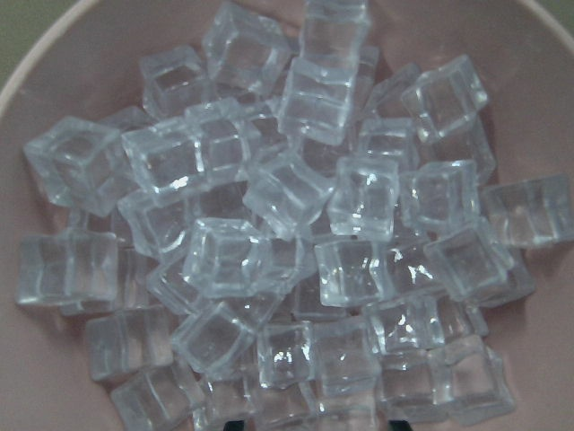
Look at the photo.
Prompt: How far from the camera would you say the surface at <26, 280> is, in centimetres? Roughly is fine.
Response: 14 cm.

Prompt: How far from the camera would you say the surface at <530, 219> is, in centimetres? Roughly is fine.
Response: 15 cm.

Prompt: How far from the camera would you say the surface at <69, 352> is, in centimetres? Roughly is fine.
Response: 15 cm.

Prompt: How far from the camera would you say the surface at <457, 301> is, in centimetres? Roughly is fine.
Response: 16 cm.

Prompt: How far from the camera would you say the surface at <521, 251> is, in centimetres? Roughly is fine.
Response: 16 cm.

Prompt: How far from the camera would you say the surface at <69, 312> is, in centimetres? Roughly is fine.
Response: 15 cm.

